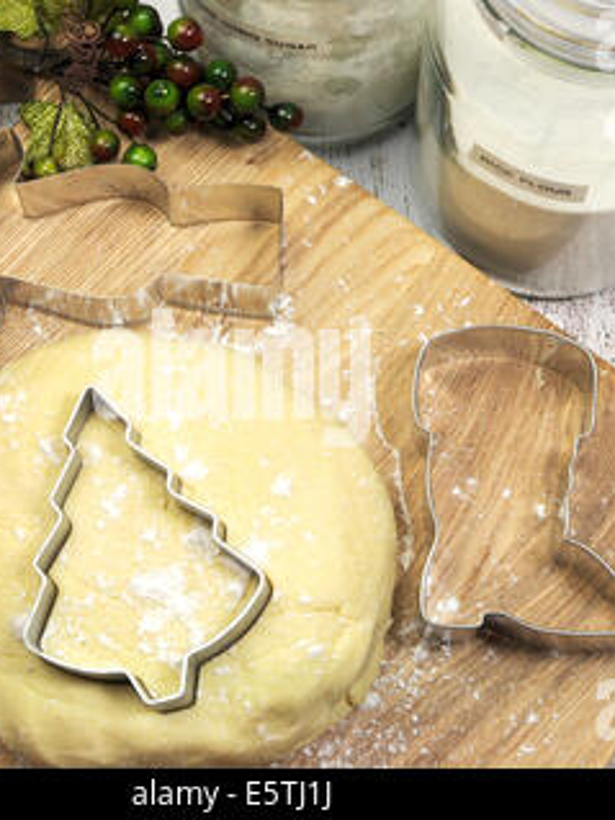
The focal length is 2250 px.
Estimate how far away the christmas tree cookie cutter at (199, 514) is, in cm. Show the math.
Edges: (61, 436), (271, 599)
True span across the line of sight: about 7.2 cm
Span in the image = sqrt((271 - 61)^2 + (599 - 436)^2) = 266 px
Distance from the camera = focal length * true span / span in the image = 2250 * 7.2 / 266 = 60.9 cm
